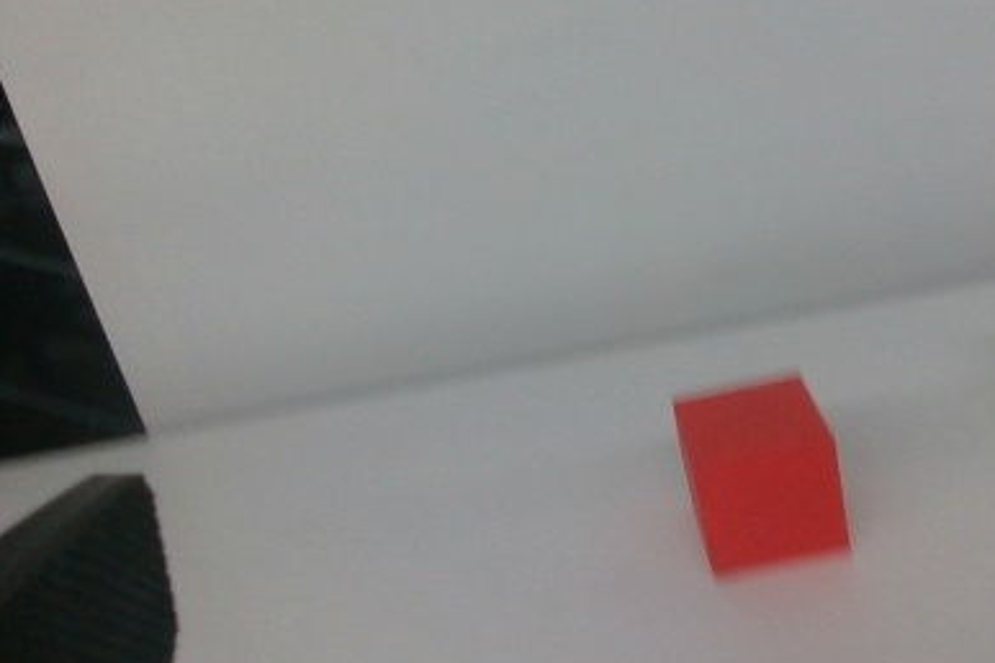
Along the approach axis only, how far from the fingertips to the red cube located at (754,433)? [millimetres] Counting only the direction the gripper points, the red cube located at (754,433) is ahead of the jaw tips by 249 millimetres.
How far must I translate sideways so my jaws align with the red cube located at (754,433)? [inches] The arm's lateral step to align the jaws with the red cube located at (754,433) is 2.3 inches to the right.
